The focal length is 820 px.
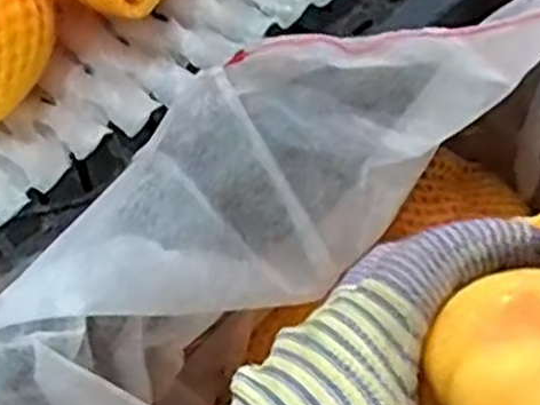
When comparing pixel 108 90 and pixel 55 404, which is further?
pixel 108 90

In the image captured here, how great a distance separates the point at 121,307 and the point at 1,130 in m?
0.130

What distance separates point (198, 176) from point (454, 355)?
0.446ft

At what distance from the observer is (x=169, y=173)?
0.319 m

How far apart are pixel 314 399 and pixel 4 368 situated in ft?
0.387

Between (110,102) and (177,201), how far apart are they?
9.6 cm

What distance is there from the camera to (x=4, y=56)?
35.2 cm

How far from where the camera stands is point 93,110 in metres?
0.386

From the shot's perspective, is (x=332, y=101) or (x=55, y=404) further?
(x=332, y=101)

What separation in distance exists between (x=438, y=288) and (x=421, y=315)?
11 mm

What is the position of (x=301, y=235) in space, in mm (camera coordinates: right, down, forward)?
(12, 13, 334)

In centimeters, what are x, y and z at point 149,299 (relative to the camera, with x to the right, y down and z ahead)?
(-4.6, 3.6, 30.2)

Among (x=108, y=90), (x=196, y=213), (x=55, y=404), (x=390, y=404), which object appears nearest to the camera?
(x=390, y=404)

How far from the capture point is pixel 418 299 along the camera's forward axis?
234 millimetres

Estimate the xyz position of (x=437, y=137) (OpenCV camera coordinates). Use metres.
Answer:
(0.069, -0.027, 0.351)

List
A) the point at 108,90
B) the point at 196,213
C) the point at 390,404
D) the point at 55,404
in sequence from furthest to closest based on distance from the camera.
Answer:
the point at 108,90
the point at 196,213
the point at 55,404
the point at 390,404

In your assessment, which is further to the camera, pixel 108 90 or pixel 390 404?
pixel 108 90

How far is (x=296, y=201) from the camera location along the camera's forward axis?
13.05 inches

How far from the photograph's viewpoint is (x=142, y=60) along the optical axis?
1.317 feet

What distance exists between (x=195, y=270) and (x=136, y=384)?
2.17 inches

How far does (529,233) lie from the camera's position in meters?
0.251

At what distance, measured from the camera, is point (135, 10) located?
37.2 cm

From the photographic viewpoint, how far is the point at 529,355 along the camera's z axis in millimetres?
214
